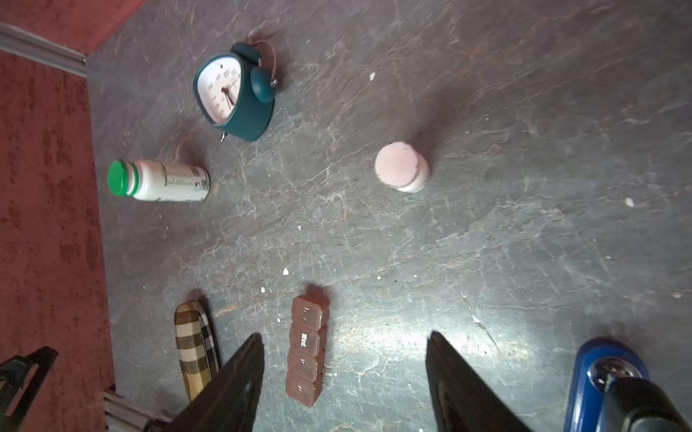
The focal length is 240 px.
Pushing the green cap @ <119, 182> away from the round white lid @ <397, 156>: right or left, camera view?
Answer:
left
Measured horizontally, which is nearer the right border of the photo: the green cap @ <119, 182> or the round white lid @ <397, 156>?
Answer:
the round white lid
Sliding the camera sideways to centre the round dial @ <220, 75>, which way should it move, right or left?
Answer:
left
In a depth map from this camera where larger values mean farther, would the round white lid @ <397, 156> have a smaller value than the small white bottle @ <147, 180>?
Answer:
yes
